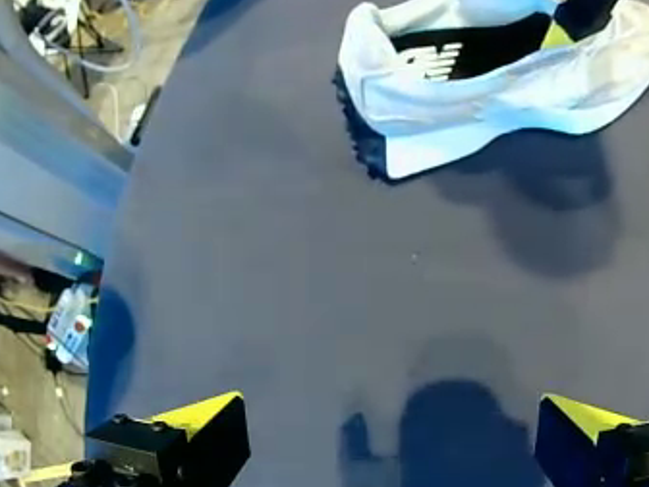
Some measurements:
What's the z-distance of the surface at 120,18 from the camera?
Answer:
Depth: 2138 millimeters.
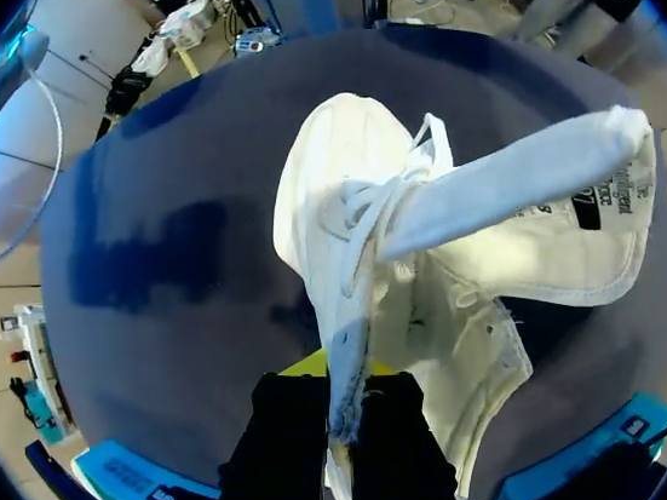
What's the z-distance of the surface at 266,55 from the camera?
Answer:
Depth: 265 millimeters.
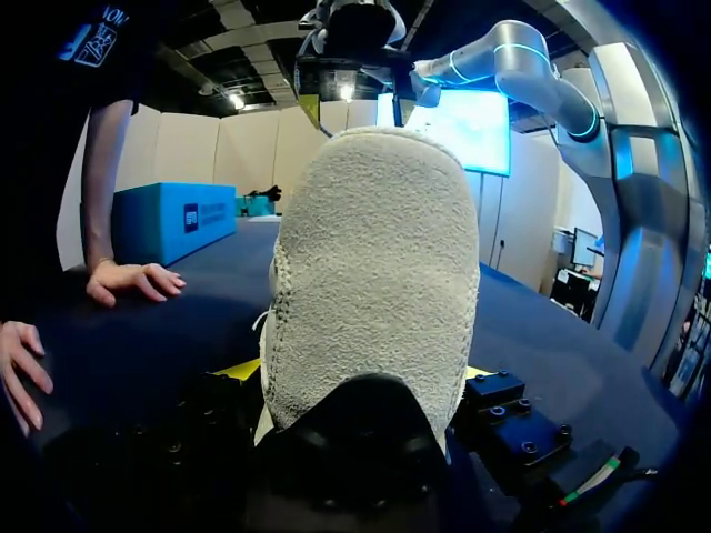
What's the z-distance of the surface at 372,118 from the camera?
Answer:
Depth: 1843 millimeters.
